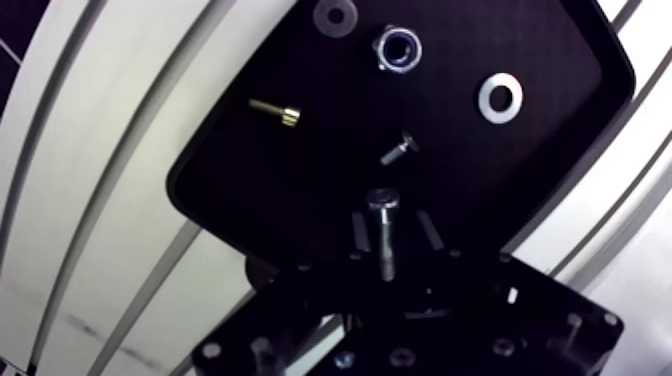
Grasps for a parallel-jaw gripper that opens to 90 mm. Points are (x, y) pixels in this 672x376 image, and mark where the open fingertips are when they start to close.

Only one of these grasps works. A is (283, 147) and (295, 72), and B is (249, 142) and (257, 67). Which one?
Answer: A

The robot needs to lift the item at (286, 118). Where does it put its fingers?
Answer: [[267, 139], [280, 74]]

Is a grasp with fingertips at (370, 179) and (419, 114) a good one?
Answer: Yes

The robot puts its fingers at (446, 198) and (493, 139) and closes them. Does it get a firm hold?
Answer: No

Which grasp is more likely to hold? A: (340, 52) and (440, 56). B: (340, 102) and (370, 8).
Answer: A

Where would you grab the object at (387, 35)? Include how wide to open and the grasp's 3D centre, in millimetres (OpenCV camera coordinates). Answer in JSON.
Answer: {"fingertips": [[376, 95], [406, 2]], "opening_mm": 42, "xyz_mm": [29, -59, 148]}

